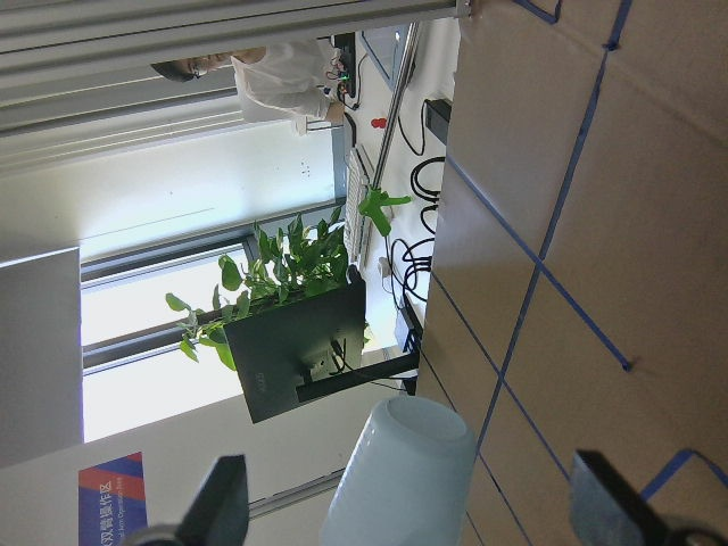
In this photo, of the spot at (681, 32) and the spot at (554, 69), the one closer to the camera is the spot at (681, 32).
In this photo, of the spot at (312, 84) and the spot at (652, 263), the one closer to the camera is the spot at (652, 263).
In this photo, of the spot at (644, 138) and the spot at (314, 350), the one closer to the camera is the spot at (644, 138).
